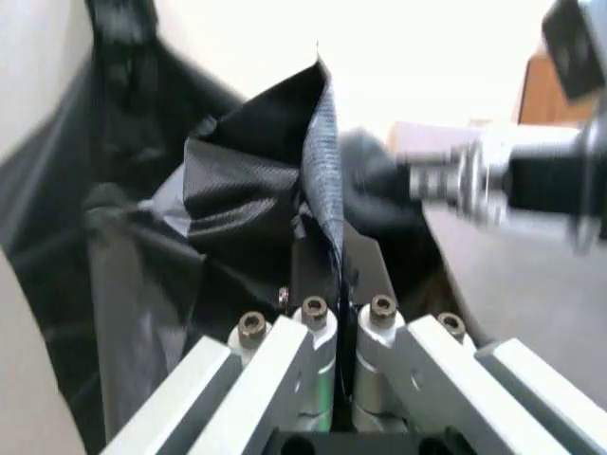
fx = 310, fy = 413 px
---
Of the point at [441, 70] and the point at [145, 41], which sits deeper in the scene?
the point at [441, 70]
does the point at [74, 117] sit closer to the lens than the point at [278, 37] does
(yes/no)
yes
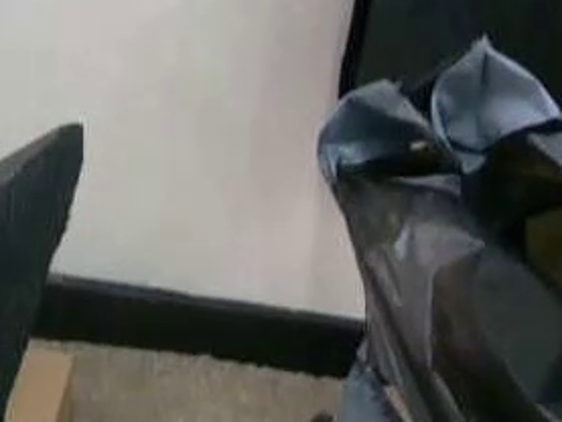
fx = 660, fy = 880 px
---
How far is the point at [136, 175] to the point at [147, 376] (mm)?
roughly 141 mm
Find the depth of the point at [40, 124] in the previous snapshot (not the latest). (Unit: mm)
roughly 285 mm
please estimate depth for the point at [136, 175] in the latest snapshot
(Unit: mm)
roughly 559 mm
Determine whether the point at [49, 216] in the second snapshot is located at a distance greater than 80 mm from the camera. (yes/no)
yes
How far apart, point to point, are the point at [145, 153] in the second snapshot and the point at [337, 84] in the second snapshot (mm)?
roughly 166 mm
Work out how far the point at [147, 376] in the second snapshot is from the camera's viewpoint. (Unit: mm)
roughly 603 mm
